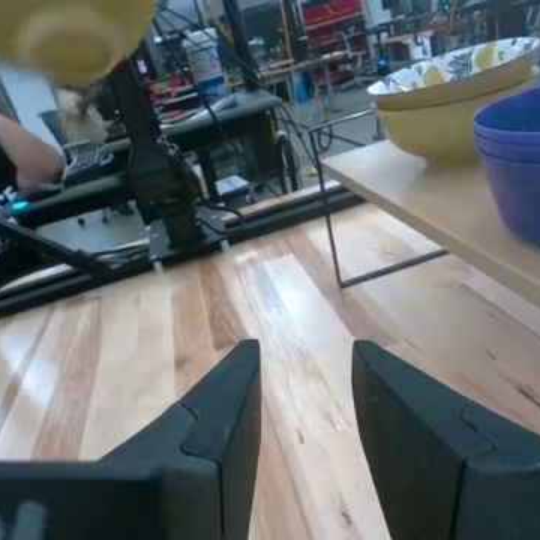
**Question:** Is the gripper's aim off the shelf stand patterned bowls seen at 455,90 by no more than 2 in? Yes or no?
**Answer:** No.

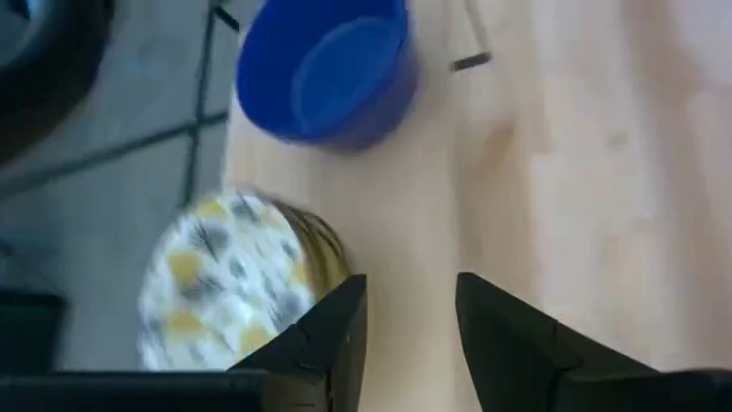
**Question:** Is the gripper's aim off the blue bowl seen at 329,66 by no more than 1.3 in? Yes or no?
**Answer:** No.

